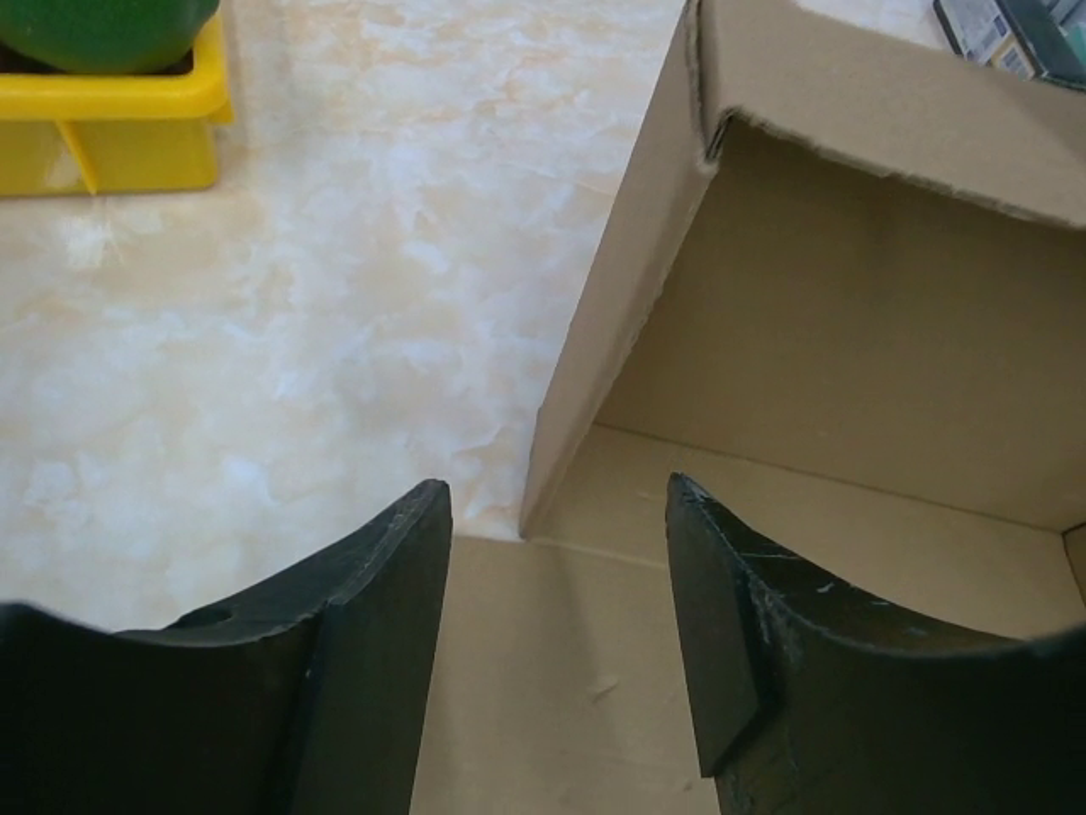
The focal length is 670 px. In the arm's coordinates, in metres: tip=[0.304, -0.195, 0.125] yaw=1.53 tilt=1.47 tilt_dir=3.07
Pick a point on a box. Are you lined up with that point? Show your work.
Box: pixel (77, 134)
Spot straight below the gripper: (495, 629)
Offset right in the picture ≈ -0.187 m
Offset up in the picture ≈ 0.174 m
Picture right, in the arm's axes = (cos(yaw), sin(yaw)) = (cos(1.53), sin(1.53)) = (0.041, 0.999)
Picture up, in the arm's axes = (-sin(yaw), cos(yaw)) = (-0.999, 0.041)
Move = offset right × picture right + offset up × picture up = -0.187 × (0.041, 0.999) + 0.174 × (-0.999, 0.041) = (-0.181, -0.180) m
Goal = tip + move = (0.304, -0.195) + (-0.181, -0.180) = (0.123, -0.375) m
Distance to move = √((-0.181)² + (-0.180)²) = 0.255 m
Lined up (within 0.02 m)? 0.255 ≥ 0.02, so no
